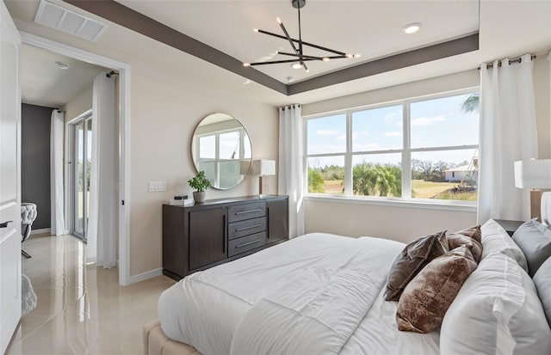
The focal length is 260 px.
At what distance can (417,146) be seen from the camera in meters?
3.88

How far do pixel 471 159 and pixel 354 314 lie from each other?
131 inches

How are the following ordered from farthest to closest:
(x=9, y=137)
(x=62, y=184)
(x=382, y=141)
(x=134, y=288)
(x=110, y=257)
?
(x=62, y=184) → (x=382, y=141) → (x=110, y=257) → (x=134, y=288) → (x=9, y=137)

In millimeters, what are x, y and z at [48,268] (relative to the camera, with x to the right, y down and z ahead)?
(-2893, 1164, 3361)

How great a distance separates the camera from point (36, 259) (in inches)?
147

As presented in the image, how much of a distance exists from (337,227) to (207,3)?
363 cm

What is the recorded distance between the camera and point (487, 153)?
10.3 ft

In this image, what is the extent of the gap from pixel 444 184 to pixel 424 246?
2748 millimetres

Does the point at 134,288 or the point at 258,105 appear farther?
the point at 258,105

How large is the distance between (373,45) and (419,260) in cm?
266

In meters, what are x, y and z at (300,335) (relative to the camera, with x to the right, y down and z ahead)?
(0.10, 0.62, 1.03)

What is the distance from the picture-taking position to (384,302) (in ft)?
4.44

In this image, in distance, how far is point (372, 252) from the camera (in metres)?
2.00

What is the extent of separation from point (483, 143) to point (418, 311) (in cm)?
298

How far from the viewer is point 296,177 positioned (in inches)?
192

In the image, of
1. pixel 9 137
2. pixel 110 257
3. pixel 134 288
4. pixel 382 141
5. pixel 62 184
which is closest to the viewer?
pixel 9 137

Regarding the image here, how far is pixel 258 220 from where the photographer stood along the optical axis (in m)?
3.87

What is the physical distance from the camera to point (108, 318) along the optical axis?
222 centimetres

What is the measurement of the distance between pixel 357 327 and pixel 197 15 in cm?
281

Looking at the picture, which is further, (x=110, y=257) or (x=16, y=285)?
(x=110, y=257)

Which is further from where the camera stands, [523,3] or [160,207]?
[160,207]

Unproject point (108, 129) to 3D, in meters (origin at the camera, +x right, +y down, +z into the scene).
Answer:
(-2.19, -0.63, 3.46)

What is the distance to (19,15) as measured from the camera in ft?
7.10
